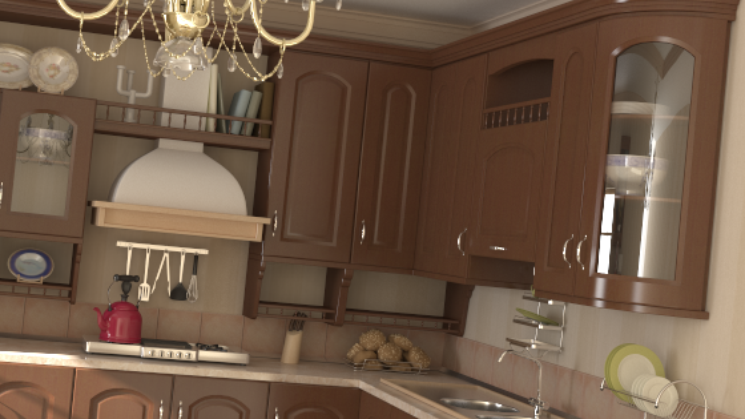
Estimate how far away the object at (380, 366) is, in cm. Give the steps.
Edges: (348, 363), (429, 368)
Actual size ≈ 37.2 cm
Apparent size = √((429 - 348)² + (368 - 363)²) = 81 px
Focal length ≈ 1180 px
Distance from the camera = focal length × actual size / apparent size = 1180 × 37.2 / 81 = 541.9 cm
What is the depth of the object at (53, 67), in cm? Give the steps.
Edges: (29, 70), (78, 70)
Actual size ≈ 21.6 cm
Apparent size = 78 - 29 = 49 px
Distance from the camera = focal length × actual size / apparent size = 1180 × 21.6 / 49 = 520.2 cm
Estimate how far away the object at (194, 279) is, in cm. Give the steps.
Edges: (195, 254), (192, 302)
Actual size ≈ 21.7 cm
Apparent size = √((195 - 192)² + (302 - 254)²) = 48 px
Distance from the camera = focal length × actual size / apparent size = 1180 × 21.7 / 48 = 533.5 cm
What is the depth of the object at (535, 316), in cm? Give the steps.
Edges: (516, 307), (558, 326)
Actual size ≈ 17.9 cm
Apparent size = √((558 - 516)² + (326 - 307)²) = 46 px
Distance from the camera = focal length × actual size / apparent size = 1180 × 17.9 / 46 = 459.2 cm
